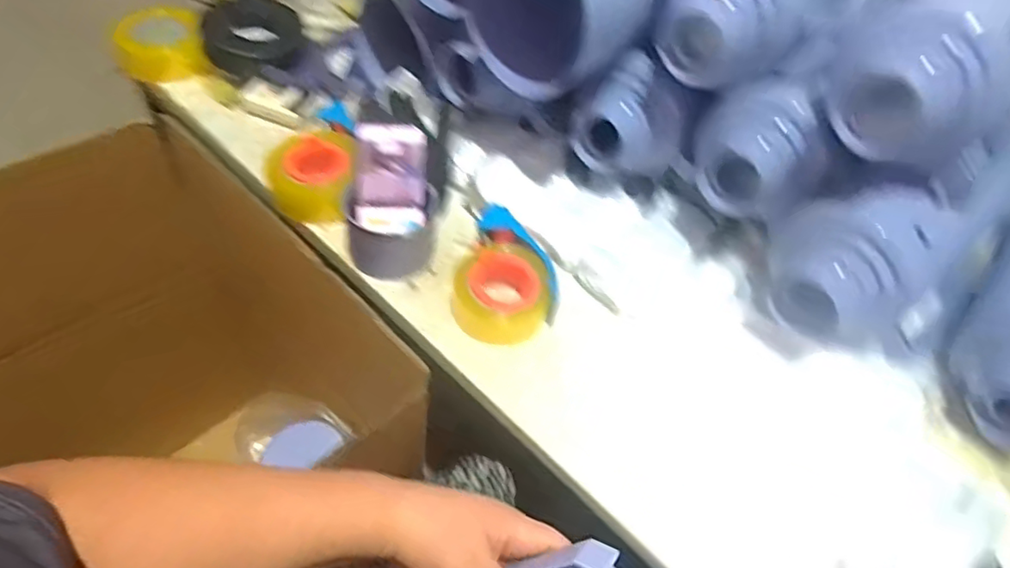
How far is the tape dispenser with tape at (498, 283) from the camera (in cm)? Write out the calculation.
Edges: (499, 204), (499, 344)
Physical span ~ 16.2 cm
Apparent span = 344 - 204 = 140 px
Focal length ~ 620 px
Distance = focal length * physical span / apparent span = 620 * 16.2 / 140 = 71.7 cm
